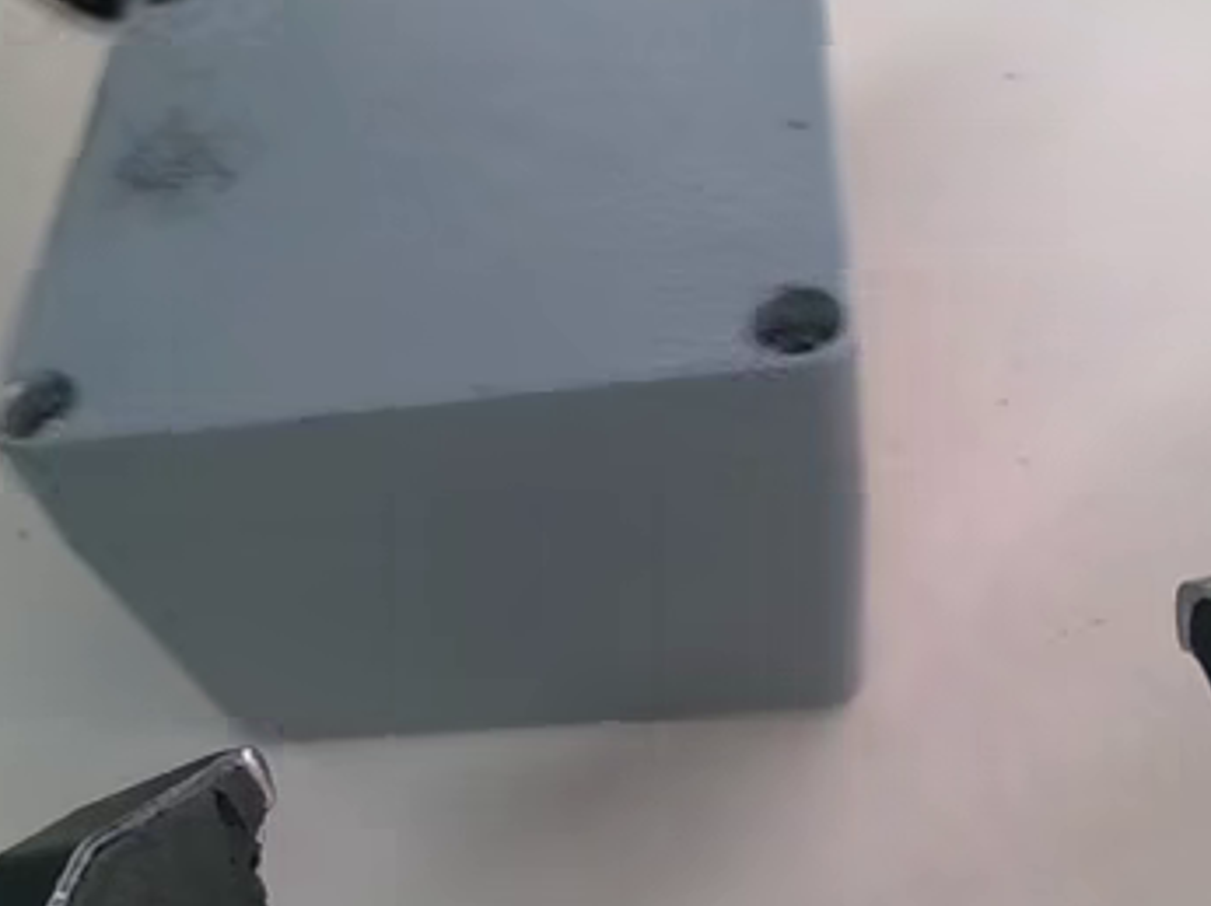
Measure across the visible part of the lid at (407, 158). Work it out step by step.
Physical size ≈ 7.2 cm
Edge pixels: (68, 197), (827, 112)
Apparent size = √((827 - 68)² + (197 - 112)²) = 764 px
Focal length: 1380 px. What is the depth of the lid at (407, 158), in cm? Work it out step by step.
Depth = focal length × physical size / apparent size = 1380 × 7.2 / 764 = 13.0 cm
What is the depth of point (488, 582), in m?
0.13
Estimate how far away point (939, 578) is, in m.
0.16
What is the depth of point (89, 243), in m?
0.13
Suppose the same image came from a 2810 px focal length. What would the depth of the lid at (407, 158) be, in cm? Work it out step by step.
Depth = focal length × physical size / apparent size = 2810 × 7.2 / 764 = 26.5 cm
